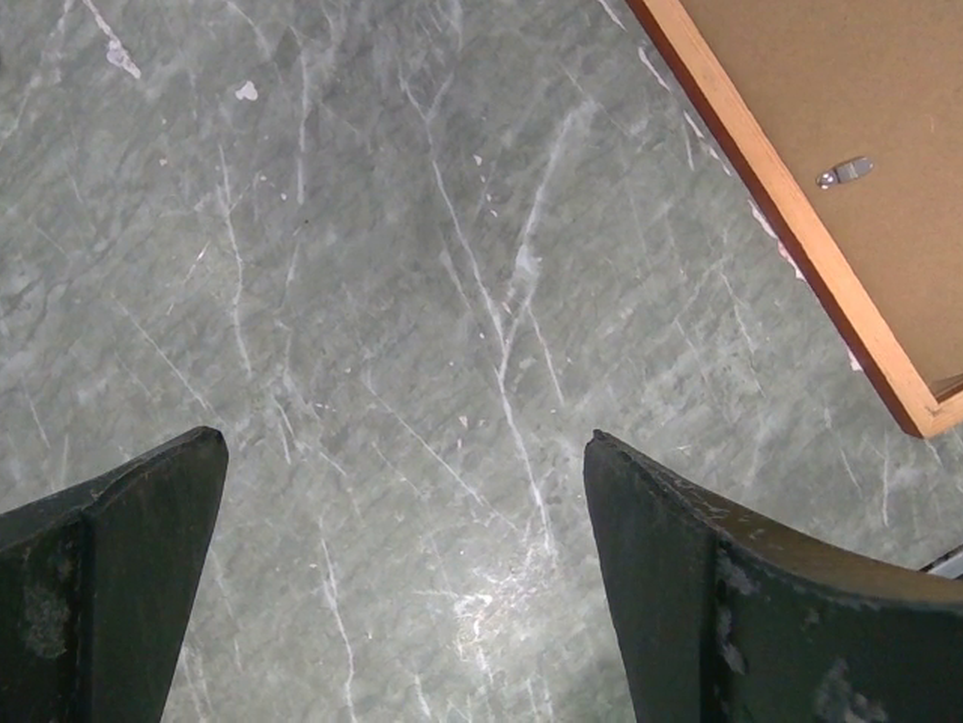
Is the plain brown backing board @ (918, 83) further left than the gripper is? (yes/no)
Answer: No
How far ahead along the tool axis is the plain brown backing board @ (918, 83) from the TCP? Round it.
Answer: 23 cm
